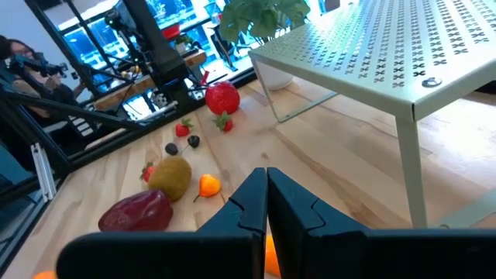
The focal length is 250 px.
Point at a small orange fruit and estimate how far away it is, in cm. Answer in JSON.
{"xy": [211, 184], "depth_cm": 34.9}
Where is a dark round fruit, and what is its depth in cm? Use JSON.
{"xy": [171, 147], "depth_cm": 51.7}
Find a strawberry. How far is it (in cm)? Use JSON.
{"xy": [183, 126], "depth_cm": 57.8}
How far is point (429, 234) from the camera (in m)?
0.035
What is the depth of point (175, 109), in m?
0.709
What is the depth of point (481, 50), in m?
0.149
